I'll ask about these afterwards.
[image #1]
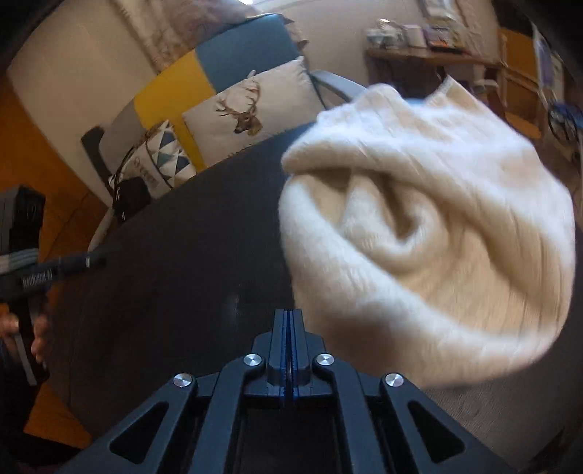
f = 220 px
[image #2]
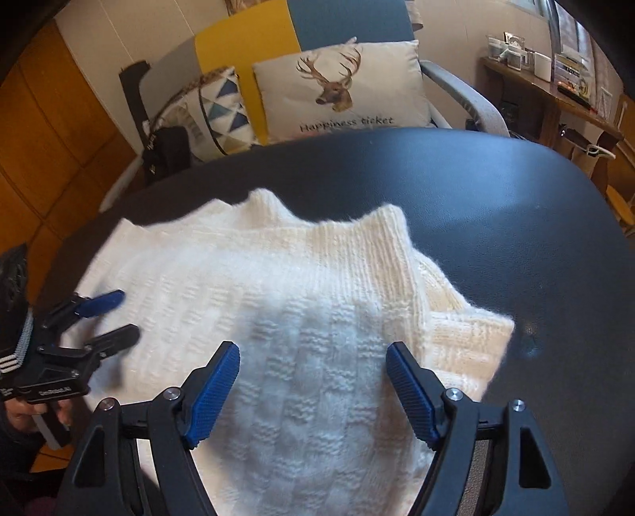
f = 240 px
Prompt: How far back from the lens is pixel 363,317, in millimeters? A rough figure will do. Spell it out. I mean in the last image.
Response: One hundred forty-four millimetres

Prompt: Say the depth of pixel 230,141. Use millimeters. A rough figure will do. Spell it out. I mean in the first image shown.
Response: Seven hundred fifteen millimetres

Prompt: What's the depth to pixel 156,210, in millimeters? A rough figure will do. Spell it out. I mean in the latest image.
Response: Three hundred sixty-nine millimetres

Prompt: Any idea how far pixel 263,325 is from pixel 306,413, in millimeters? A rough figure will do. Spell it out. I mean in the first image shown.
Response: Seventy-eight millimetres

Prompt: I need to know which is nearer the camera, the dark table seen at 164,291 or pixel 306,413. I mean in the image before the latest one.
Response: Pixel 306,413

